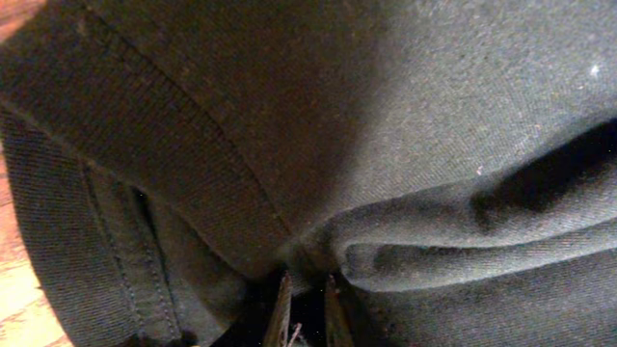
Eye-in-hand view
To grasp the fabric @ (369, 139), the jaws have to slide right.
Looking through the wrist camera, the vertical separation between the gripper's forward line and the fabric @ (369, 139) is five centimetres up.
